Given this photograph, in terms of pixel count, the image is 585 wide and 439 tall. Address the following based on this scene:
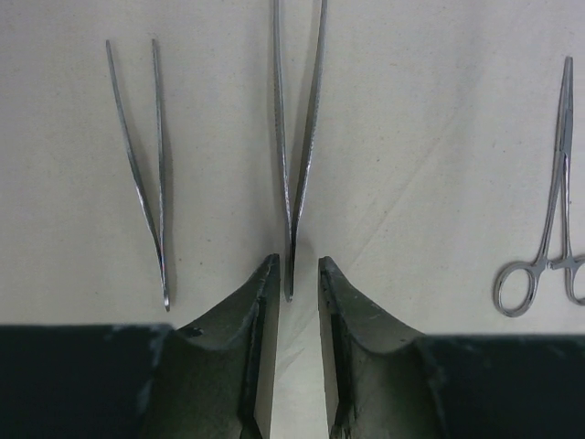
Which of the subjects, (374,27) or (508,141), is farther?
(508,141)

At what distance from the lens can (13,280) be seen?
13.5cm

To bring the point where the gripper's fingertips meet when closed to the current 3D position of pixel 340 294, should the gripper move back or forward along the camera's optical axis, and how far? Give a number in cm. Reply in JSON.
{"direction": "back", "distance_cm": 4.9}

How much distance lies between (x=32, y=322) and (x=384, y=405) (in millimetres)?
148

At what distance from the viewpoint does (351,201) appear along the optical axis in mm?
155

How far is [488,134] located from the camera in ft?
0.532

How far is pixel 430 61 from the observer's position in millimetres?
152

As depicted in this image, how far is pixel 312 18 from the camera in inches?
5.50

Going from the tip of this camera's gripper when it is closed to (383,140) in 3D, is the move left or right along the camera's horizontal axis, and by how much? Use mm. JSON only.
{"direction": "right", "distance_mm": 36}

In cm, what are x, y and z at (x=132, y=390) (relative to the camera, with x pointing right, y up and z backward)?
(-1.5, -1.5, -3.1)

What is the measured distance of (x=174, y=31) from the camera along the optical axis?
13.1 centimetres

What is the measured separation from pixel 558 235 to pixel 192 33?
19.5cm

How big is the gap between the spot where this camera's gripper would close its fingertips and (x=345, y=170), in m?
0.045

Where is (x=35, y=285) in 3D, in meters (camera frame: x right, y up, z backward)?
(-0.101, -0.025, -0.136)

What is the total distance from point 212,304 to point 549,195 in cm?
16.9

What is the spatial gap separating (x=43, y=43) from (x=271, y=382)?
14.0 centimetres

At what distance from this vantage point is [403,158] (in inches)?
6.16

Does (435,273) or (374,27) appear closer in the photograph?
(374,27)

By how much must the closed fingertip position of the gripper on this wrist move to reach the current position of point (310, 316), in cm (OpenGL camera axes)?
(0.5, -2.4, -1.1)

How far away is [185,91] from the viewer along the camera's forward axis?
0.135 meters

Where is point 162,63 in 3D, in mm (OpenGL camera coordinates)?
(-50, 58, -132)

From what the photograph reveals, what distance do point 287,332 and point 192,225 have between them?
0.206ft

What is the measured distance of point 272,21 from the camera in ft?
0.450

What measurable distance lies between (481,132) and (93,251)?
17.3 centimetres
